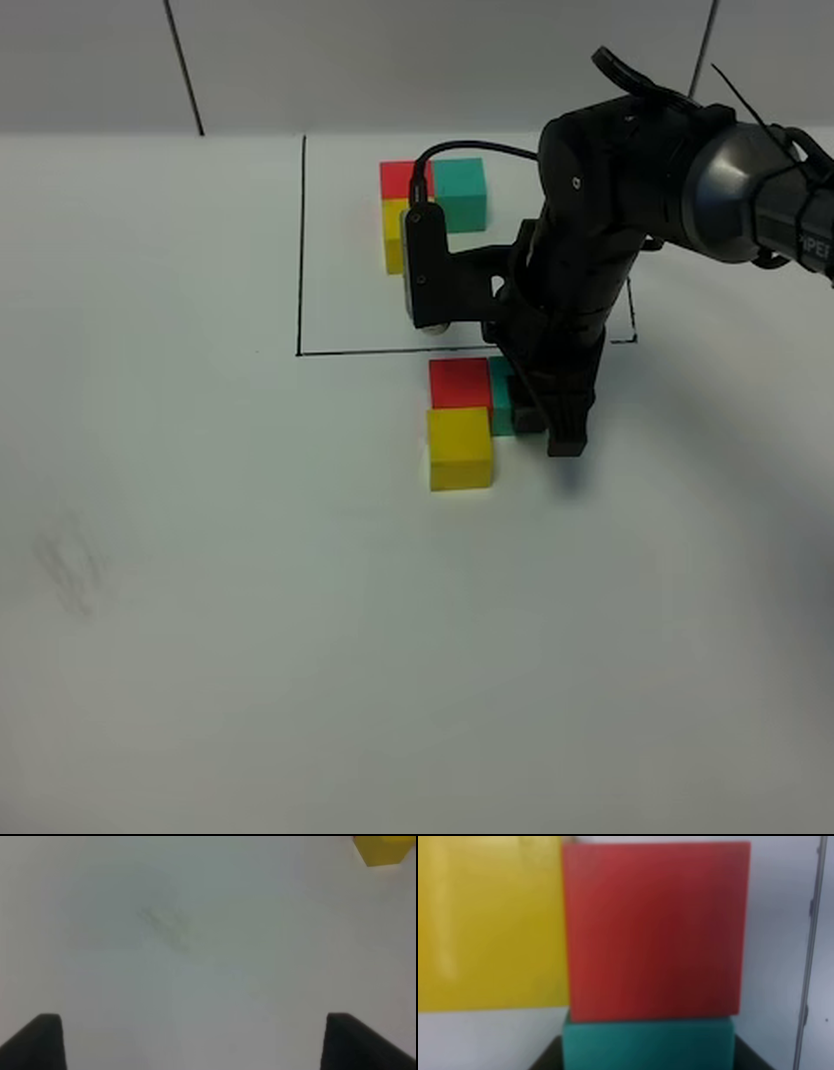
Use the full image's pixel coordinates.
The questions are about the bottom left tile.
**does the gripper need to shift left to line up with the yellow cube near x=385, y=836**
no

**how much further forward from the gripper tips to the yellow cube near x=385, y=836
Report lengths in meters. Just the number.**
0.313

